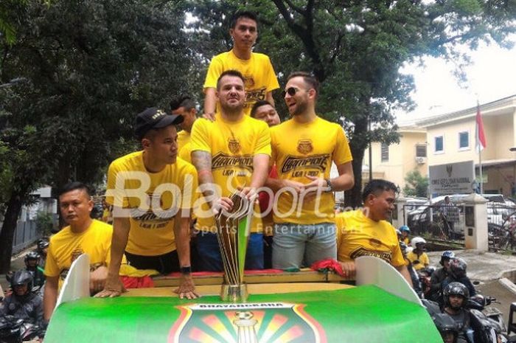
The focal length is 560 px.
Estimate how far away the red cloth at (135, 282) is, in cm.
393.2
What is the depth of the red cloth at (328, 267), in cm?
418.4
